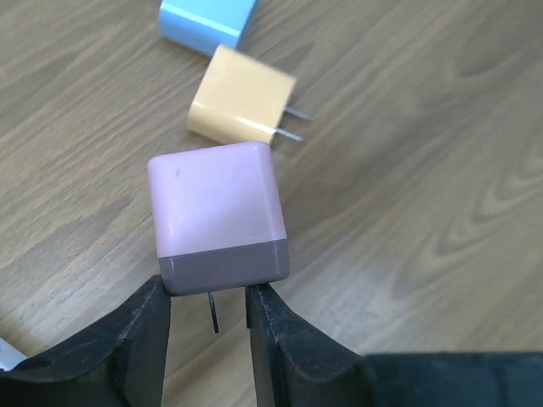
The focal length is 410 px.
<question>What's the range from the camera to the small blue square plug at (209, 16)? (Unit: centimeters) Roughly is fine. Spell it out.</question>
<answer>twenty centimetres</answer>
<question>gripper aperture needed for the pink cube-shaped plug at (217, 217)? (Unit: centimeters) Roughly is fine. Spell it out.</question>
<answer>four centimetres</answer>
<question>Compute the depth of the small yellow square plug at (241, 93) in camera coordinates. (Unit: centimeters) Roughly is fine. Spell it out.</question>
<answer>nineteen centimetres</answer>
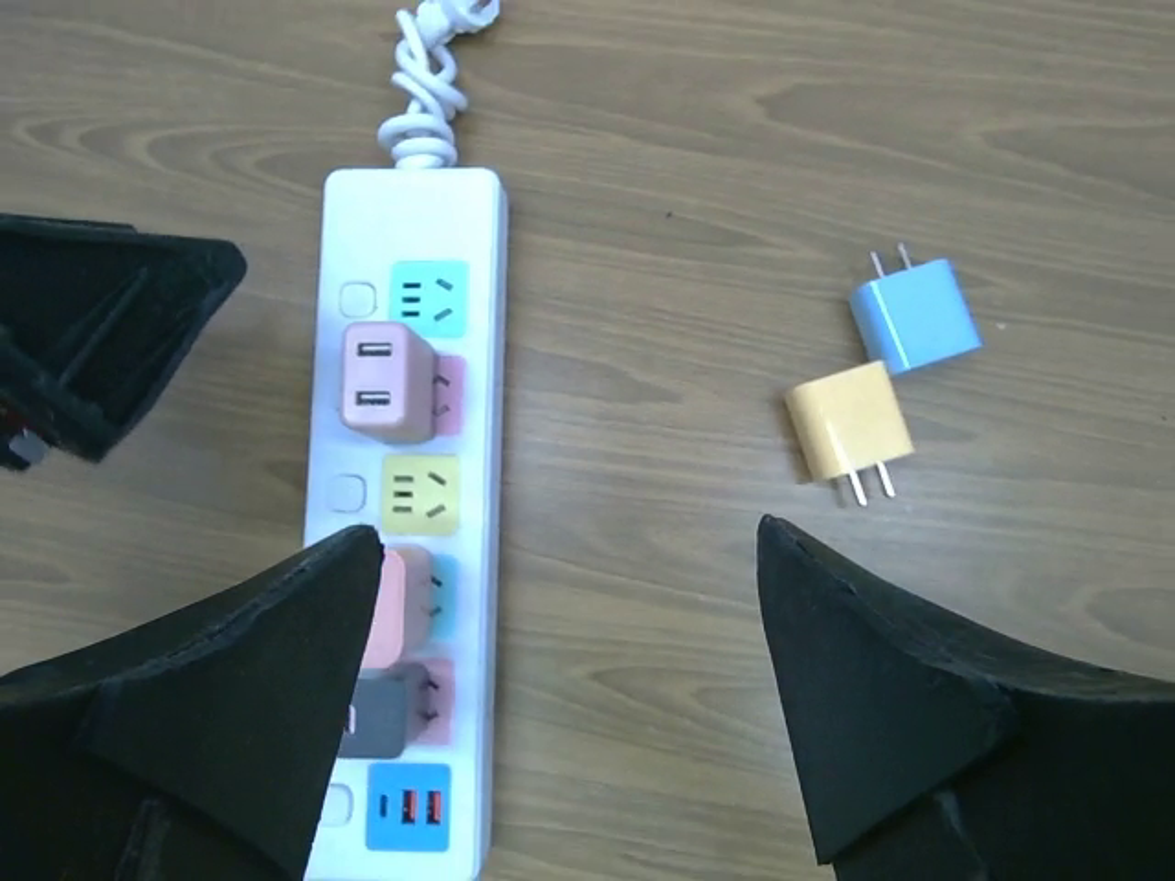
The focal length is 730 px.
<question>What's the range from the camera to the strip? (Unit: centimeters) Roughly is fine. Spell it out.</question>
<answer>thirty-one centimetres</answer>
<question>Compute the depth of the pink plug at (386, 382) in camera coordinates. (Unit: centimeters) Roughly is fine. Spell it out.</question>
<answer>twenty-seven centimetres</answer>
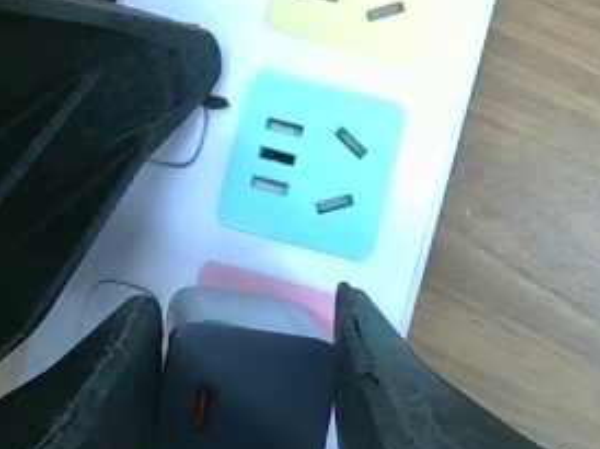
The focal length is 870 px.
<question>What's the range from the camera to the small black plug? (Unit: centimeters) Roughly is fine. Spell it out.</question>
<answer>fourteen centimetres</answer>
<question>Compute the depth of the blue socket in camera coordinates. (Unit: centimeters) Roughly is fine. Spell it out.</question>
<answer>eighteen centimetres</answer>
